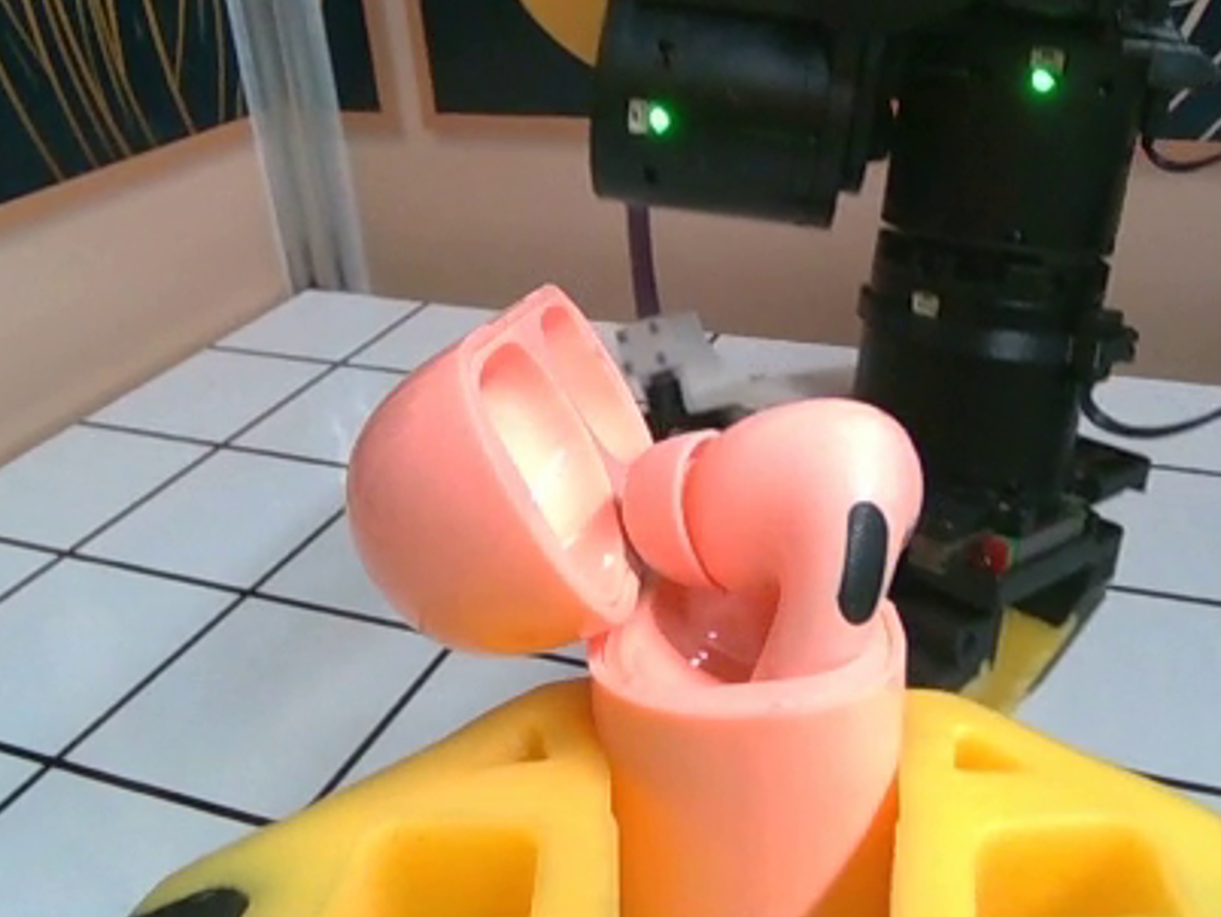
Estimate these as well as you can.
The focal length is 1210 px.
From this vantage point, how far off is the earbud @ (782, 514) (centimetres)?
Around 8.1 cm

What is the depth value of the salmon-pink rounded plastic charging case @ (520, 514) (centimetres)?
Around 7.9 cm

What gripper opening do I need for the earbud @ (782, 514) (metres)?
Around 0.018 m

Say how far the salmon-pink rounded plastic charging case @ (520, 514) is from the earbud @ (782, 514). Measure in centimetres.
Around 1.7 cm

